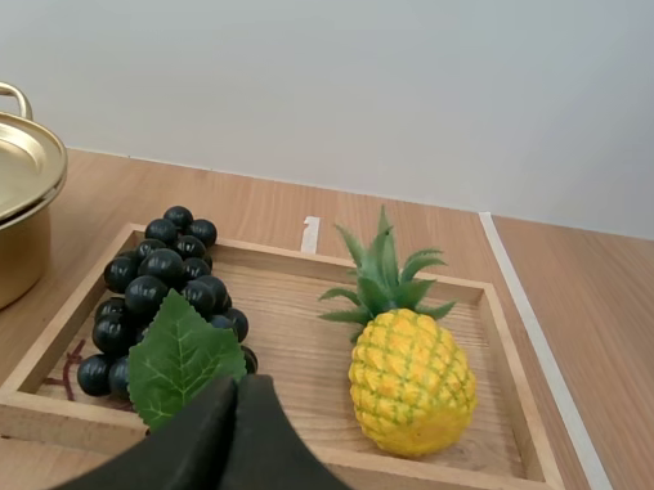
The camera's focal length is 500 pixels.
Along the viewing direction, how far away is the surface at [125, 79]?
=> 17.4 inches
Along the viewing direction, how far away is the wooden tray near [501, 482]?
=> 8.7 inches
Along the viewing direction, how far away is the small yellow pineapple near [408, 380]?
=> 8.5 inches
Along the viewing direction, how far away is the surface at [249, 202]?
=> 17.5 inches
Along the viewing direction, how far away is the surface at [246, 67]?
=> 17.0 inches
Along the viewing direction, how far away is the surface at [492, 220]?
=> 19.2 inches
